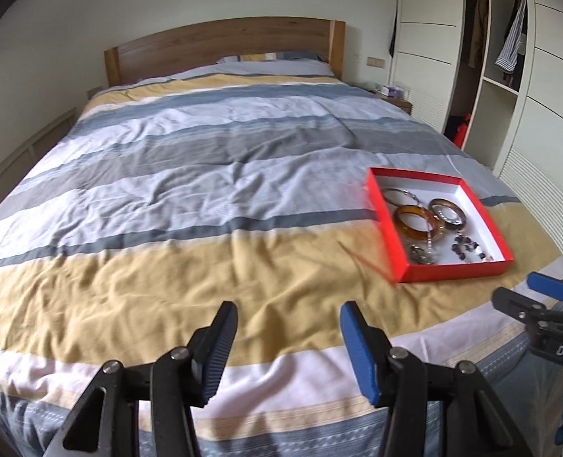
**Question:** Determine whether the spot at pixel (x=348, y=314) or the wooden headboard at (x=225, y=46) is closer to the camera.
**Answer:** spot at pixel (x=348, y=314)

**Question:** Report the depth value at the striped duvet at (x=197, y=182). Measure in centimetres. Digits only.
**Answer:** 41.5

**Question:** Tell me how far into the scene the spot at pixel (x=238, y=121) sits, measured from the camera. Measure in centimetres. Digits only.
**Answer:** 65.8

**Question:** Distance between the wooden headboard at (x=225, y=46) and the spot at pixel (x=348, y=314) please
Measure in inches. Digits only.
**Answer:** 75.9

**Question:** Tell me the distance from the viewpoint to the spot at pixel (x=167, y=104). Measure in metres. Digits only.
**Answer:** 0.950

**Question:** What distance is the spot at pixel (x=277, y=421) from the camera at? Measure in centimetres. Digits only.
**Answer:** 15.3

